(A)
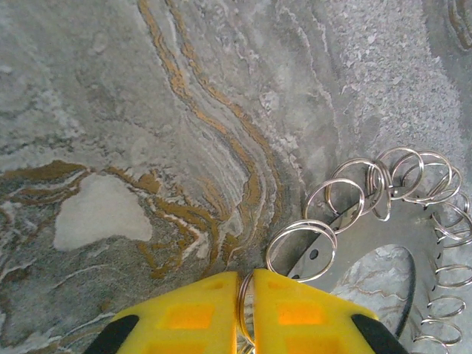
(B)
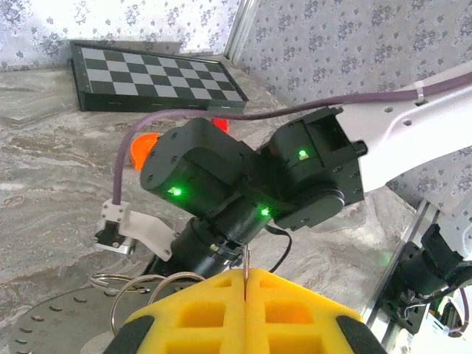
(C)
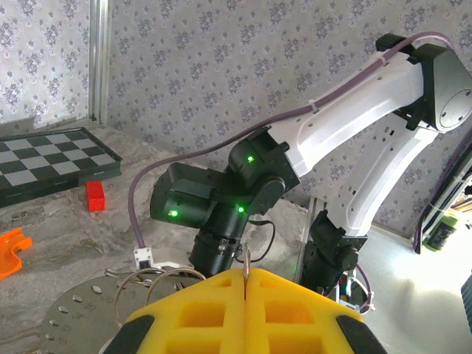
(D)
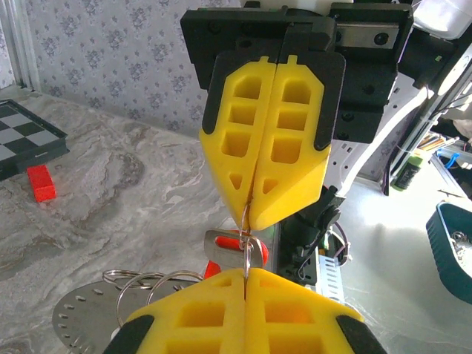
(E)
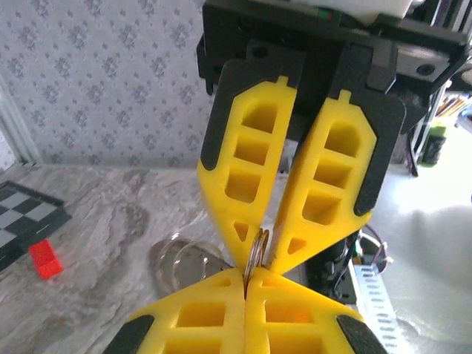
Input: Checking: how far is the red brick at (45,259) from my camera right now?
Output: 471 mm.
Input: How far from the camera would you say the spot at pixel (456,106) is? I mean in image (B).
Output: 203 mm.
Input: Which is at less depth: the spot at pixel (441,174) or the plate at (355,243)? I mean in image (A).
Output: The plate at (355,243).
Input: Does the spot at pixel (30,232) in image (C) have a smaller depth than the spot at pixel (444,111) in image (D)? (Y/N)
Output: Y.
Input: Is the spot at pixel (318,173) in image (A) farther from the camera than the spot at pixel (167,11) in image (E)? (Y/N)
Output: N.
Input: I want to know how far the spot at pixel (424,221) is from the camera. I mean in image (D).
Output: 709 mm.
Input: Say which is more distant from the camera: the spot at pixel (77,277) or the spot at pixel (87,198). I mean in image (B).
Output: The spot at pixel (87,198).
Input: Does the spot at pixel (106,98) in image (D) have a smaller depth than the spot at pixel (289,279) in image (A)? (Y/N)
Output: N.
